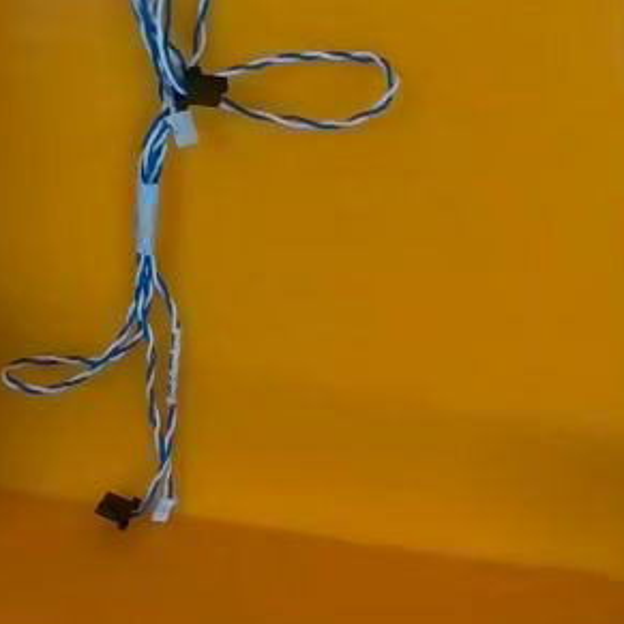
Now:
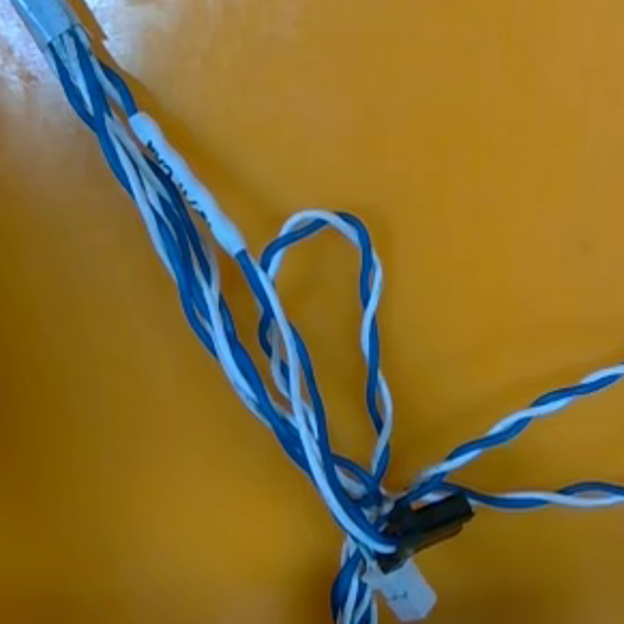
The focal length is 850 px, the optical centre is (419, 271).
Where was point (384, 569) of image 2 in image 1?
[177, 108]
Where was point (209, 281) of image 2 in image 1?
out of view
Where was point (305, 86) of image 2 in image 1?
out of view
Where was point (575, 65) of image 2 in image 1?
out of view
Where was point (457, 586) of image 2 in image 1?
[212, 153]
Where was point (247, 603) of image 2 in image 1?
[98, 132]
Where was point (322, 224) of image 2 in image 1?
out of view
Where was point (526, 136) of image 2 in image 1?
out of view
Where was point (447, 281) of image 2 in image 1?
out of view
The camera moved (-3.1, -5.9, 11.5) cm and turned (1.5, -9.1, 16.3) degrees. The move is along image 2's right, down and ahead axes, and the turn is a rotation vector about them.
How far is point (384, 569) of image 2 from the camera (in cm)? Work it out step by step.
Match in image 1: (177, 108)
Lens distortion: small
Corrected for the turn = (177, 108) rotated by (-1.5, 9.1, -16.3) degrees = (286, 189)
Disparity in y = 189 - 569 = -380 px
Pixels from centre = 189 - 271 = -82 px
Depth = (focal length × move down - pixels from centre × move ahead) / disparity = (850 × (-5.9) - (-82) × 11.5) / (-380) = (-5015 - (-943)) / (-380) = -4072 / (-380) = 10.7 cm
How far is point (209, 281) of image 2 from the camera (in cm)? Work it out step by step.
Match in image 1: out of view, so can't triangulate
Depth ≈ 10.5 cm
